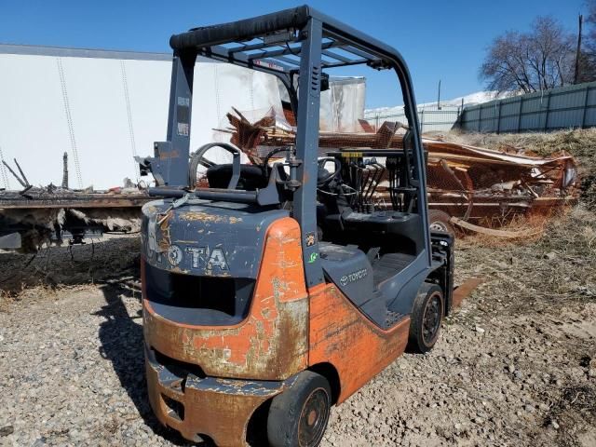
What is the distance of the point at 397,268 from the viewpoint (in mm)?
3754

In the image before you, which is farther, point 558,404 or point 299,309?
point 558,404

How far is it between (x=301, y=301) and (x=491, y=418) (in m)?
1.69

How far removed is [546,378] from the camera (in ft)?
11.8

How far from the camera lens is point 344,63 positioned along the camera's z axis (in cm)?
374

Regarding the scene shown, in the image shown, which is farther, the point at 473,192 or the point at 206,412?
the point at 473,192

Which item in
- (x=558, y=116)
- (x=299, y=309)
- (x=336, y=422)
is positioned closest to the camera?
(x=299, y=309)

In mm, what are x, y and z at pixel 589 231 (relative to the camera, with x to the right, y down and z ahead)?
(4806, 130, 7637)

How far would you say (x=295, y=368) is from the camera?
2.50 metres

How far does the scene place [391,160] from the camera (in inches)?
167

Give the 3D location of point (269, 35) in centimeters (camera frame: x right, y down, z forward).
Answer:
(-16, -109, 269)

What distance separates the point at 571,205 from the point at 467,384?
684cm

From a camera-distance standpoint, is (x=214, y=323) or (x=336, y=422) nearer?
(x=214, y=323)

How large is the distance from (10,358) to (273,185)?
2980 millimetres

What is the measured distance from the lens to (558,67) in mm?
41250

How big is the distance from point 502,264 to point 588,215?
10.3 ft

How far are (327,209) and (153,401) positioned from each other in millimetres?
2075

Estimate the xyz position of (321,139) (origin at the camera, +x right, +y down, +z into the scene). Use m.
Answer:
(0.45, -1.58, 8.70)

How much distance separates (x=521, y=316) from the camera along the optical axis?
4.77 meters

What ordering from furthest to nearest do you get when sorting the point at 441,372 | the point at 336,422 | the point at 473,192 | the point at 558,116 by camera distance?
the point at 558,116 > the point at 473,192 > the point at 441,372 > the point at 336,422

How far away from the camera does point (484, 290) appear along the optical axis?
18.1 feet

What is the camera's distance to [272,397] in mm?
2492

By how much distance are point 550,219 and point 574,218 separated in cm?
41
